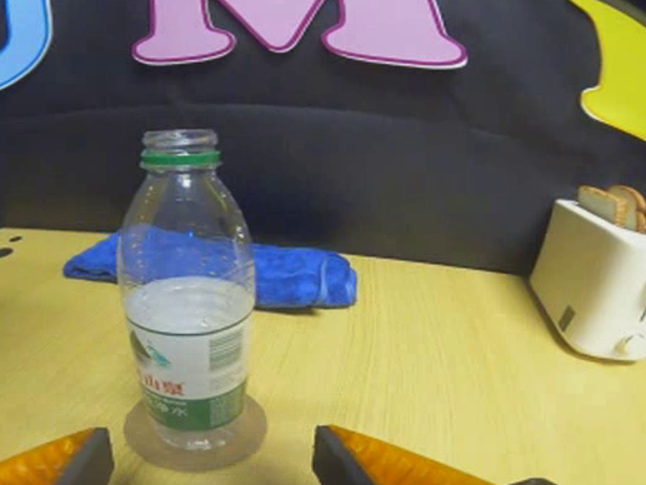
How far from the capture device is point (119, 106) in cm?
46.6

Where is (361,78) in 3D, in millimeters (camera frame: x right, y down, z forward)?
(60, -226, 450)

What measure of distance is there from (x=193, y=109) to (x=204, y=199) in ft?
1.202

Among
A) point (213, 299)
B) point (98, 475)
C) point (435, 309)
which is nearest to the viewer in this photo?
point (98, 475)

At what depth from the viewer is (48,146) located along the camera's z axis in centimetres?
49.1

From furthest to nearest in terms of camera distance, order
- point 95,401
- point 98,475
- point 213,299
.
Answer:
1. point 95,401
2. point 213,299
3. point 98,475

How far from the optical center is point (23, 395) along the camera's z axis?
23.3 cm

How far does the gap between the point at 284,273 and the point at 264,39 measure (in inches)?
12.72

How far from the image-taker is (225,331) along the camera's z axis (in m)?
0.188

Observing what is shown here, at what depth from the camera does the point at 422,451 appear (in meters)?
0.246

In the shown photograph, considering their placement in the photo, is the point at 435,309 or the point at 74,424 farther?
the point at 435,309

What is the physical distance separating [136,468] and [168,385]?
83 millimetres

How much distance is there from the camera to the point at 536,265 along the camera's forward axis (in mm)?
549

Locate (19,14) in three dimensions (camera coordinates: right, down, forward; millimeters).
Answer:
(-379, -401, 352)

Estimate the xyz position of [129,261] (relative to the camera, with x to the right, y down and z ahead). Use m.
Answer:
(-0.089, 0.009, 0.168)

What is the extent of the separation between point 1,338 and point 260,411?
0.287m

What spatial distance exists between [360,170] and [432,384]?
317 mm

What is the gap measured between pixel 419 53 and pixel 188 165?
390mm

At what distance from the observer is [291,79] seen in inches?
17.86

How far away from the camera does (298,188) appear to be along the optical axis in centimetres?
54.2

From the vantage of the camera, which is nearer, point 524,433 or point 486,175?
point 524,433

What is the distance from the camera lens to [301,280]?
0.445m
